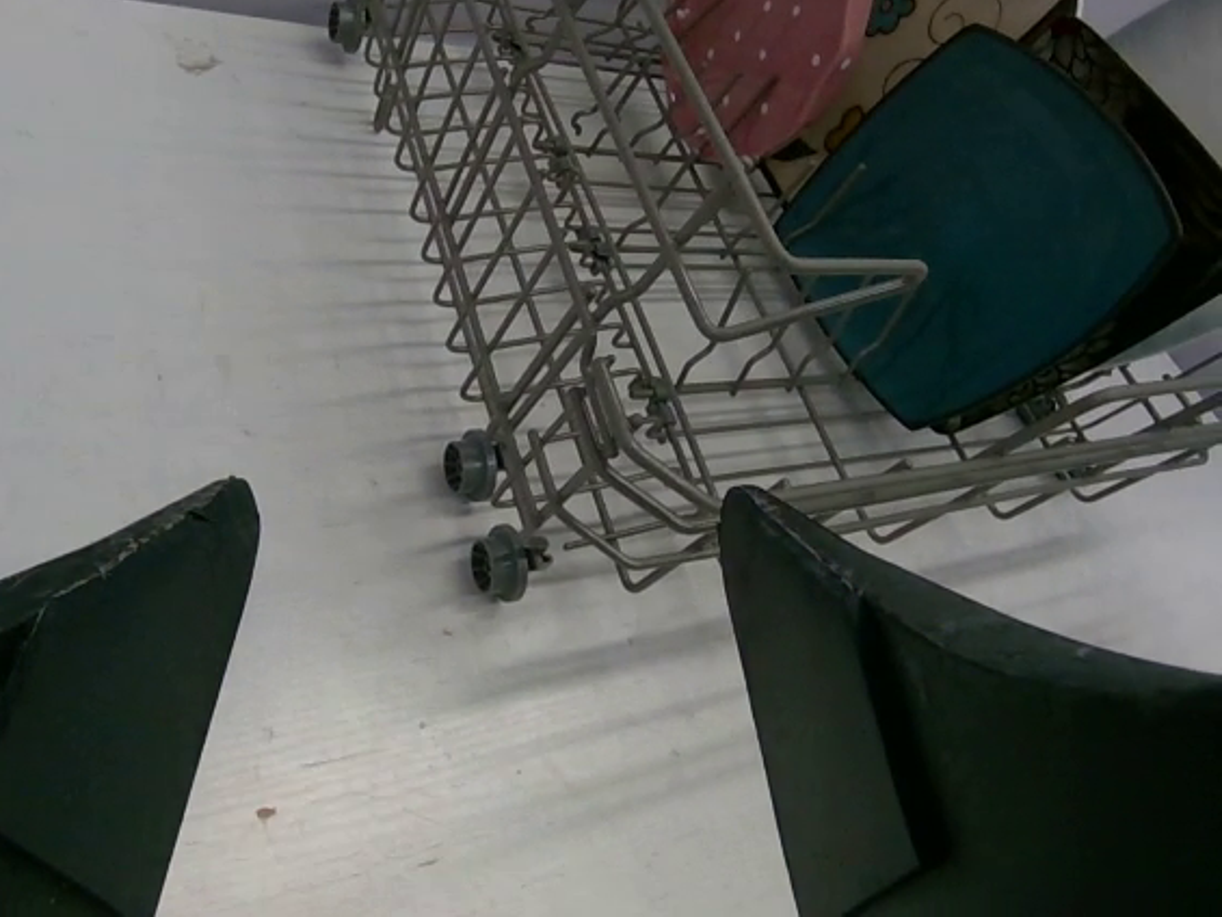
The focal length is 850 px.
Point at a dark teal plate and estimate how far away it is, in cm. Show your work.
Position in the image: (998, 180)
Edge pixels: (868, 119), (1083, 356)
Span in the image = sqrt((1083 - 868)**2 + (356 - 119)**2) = 320 px
Real span ~ 18.6 cm
Distance from the camera = focal length * real span / span in the image = 850 * 18.6 / 320 = 49.4 cm
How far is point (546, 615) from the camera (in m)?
0.414
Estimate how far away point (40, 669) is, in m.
0.083
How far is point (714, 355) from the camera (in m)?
0.549
